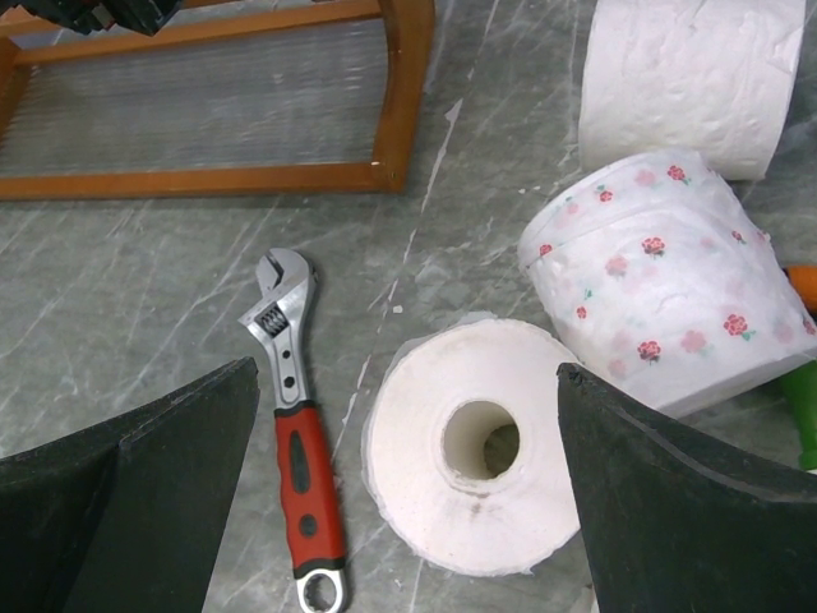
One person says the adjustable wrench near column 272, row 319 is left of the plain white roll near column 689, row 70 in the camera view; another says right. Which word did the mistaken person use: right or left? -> right
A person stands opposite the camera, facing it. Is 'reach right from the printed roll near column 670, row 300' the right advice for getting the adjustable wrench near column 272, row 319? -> yes
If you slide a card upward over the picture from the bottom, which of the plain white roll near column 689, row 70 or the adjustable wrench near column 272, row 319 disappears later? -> the plain white roll
